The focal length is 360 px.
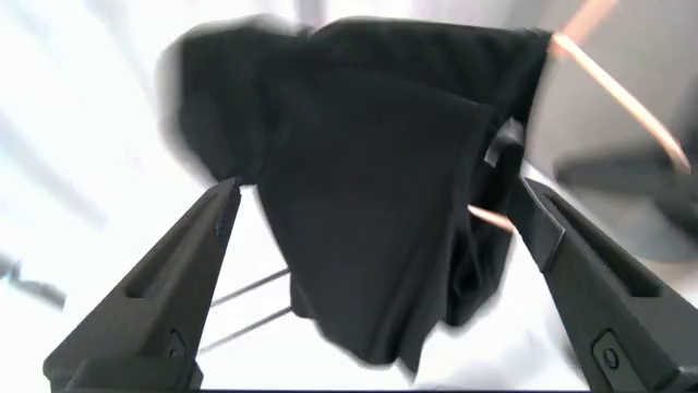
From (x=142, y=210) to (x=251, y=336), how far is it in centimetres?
68.4

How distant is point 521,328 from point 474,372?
230 millimetres

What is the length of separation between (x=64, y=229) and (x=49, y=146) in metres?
0.36

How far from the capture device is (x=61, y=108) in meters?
1.00

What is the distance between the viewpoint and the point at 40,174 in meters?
1.09

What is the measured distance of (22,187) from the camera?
1.08 metres

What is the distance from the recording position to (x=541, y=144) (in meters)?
1.59

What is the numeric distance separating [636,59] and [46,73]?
70.01 inches

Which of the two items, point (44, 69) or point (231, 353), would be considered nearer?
point (44, 69)

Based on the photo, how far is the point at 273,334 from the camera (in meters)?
1.21

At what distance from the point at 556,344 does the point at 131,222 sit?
1.60m

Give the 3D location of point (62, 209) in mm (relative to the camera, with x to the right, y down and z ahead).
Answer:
(-989, 38, 1221)

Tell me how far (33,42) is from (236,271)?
2.947ft

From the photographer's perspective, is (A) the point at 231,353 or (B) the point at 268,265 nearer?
(A) the point at 231,353

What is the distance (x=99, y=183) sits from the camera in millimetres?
1271

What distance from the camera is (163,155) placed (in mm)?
1315

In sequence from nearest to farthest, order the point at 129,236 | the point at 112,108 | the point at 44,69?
the point at 44,69 → the point at 112,108 → the point at 129,236

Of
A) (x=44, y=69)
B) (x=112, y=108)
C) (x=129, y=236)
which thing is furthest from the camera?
(x=129, y=236)

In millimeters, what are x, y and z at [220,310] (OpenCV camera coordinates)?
(-449, 400, 1261)

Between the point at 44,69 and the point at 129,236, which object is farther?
the point at 129,236

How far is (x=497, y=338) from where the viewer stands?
3.850 ft

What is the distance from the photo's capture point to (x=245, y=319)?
124.6cm

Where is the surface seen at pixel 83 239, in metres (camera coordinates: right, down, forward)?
(-0.999, 0.157, 1.332)
